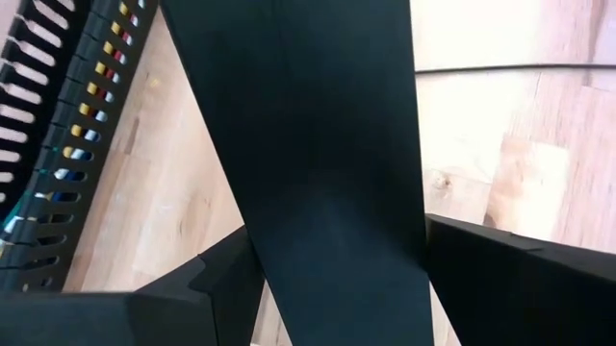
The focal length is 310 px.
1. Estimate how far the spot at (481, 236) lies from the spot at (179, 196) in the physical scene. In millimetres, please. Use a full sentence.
The spot at (179, 196) and the spot at (481, 236) are 195 mm apart.
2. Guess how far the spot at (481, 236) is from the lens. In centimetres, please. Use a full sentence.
Relative to the camera, the spot at (481, 236) sits at a depth of 7.3 cm.
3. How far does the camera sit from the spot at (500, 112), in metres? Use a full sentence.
The range from the camera to the spot at (500, 112) is 0.213 m.
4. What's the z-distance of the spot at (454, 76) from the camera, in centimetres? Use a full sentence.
The spot at (454, 76) has a depth from the camera of 21.7 cm.
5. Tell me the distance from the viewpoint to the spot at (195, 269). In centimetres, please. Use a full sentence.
The camera is separated from the spot at (195, 269) by 6.6 cm.
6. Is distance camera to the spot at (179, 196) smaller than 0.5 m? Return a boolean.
true
